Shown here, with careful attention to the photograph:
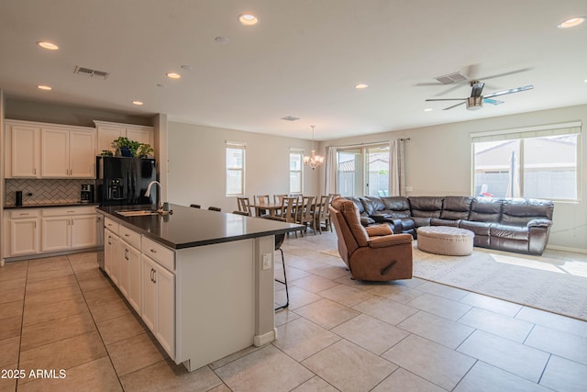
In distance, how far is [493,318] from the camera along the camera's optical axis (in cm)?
288

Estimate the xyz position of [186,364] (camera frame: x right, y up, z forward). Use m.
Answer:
(-0.73, -1.15, 2.07)

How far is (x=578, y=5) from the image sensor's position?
2.42 m

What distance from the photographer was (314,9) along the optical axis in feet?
8.09

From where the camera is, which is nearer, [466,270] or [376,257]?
[376,257]

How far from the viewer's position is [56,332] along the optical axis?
2588 millimetres

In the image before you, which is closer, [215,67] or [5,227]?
[215,67]

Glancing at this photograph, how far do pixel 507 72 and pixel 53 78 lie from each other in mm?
5961

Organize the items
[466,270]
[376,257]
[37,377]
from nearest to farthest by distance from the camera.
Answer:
[37,377], [376,257], [466,270]

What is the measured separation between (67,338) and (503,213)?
23.6 feet

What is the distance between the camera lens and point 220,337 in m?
2.19

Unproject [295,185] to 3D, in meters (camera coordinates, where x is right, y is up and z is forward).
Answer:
(0.07, 0.33, 9.87)

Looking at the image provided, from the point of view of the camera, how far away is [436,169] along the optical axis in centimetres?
762

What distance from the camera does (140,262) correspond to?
2.53 m

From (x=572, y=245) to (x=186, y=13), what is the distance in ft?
24.3

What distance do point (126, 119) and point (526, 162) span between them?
328 inches

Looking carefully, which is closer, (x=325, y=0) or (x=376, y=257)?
(x=325, y=0)

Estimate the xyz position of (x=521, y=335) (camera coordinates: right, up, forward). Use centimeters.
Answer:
(192, -117, 255)

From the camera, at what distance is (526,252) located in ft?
17.8

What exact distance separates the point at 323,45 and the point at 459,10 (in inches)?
48.7

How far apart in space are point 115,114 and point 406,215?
6.78 metres

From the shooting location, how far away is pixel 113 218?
10.8ft

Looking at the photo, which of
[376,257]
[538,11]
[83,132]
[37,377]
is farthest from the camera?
[83,132]
